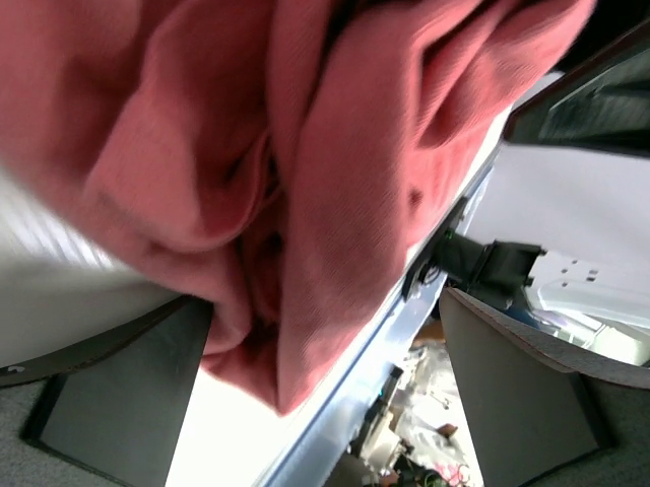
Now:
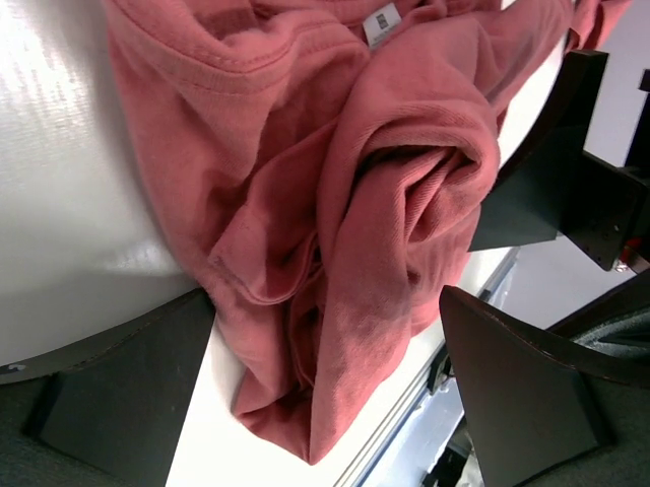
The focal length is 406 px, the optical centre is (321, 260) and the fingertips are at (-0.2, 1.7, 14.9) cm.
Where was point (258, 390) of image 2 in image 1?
[220, 330]
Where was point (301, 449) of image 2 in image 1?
[269, 397]
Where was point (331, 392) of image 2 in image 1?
[302, 348]
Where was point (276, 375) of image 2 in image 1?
[237, 318]
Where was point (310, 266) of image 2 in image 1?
[265, 181]
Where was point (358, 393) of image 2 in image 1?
[335, 346]
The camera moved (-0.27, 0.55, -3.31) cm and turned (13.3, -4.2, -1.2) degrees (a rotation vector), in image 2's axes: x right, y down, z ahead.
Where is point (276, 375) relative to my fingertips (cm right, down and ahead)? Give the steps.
Same point in image 1: (237, 318)
Lens distortion: small
Without the rotation = (237, 318) rotated by (-13.3, 4.2, 1.2) degrees = (261, 416)
Disparity in y = 416 - 375 = 41 px
Pixels from centre = 416 - 260 = 156 px
Depth = (focal length · move down - pixels from centre · move ahead) / disparity = (406 · 0.55 - 156 · (-3.31)) / 41 = (223.3 - (-516.36)) / 41 = 739.66 / 41 = 18.0 cm
Right of the camera = (x - centre x) · depth / focal length = (276 - 321) · 18.0 / 406 = -2.0 cm
Down from the camera = (y - centre y) · depth / focal length = (375 - 260) · 18.0 / 406 = 5.1 cm
Offset = (right, down, depth) - fingertips = (-2.0, 5.1, 18.0) - (-0.2, 1.7, 14.9) = (-1.8, 3.4, 3.1) cm
Between the fingers? no
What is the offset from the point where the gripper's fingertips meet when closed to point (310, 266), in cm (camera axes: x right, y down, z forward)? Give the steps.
Same point in image 1: (265, 181)
Lens distortion: small
Without the rotation = (265, 181) rotated by (-13.3, 4.2, 1.2) degrees = (297, 276)
Disparity in x = 297 - 310 = -13 px
Pixels from centre = 297 - 321 = -24 px
Depth = (focal length · move right - pixels from centre · move ahead) / disparity = (406 · (-0.27) - (-24) · (-3.31)) / (-13) = (-109.62 - 79.44) / (-13) = -189.06 / (-13) = 14.5 cm
Right of the camera = (x - centre x) · depth / focal length = (310 - 321) · 14.5 / 406 = -0.4 cm
Down from the camera = (y - centre y) · depth / focal length = (266 - 260) · 14.5 / 406 = 0.2 cm
Offset = (right, down, depth) - fingertips = (-0.4, 0.2, 14.5) - (-0.2, 1.7, 14.9) = (-0.2, -1.5, -0.4) cm
Between the fingers? maybe
